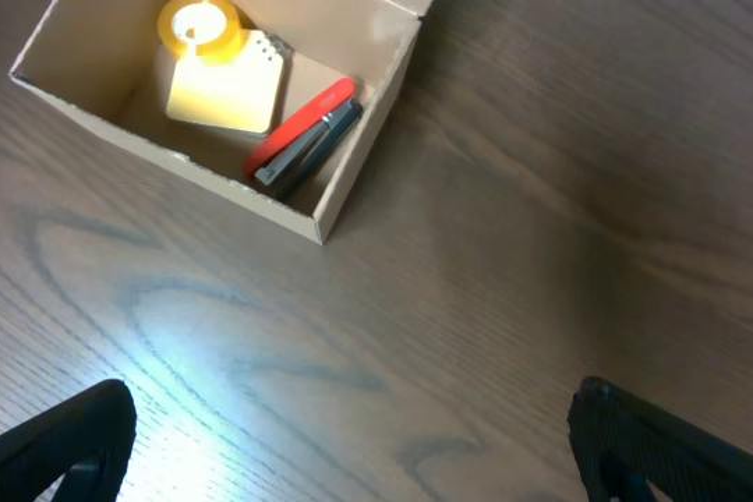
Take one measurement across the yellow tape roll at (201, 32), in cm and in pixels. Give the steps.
Actual span ~ 6.0 cm
Edges: (158, 32), (243, 32)
Span in pixels = 243 - 158 = 85 px
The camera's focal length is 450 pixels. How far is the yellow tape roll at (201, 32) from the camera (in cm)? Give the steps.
Distance = focal length * actual span / span in pixels = 450 * 6.0 / 85 = 31.8 cm
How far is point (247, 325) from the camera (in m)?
0.331
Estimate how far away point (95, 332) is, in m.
0.327
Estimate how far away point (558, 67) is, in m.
0.363
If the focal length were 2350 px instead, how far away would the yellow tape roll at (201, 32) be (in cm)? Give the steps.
Distance = focal length * actual span / span in pixels = 2350 * 6.0 / 85 = 165.9 cm
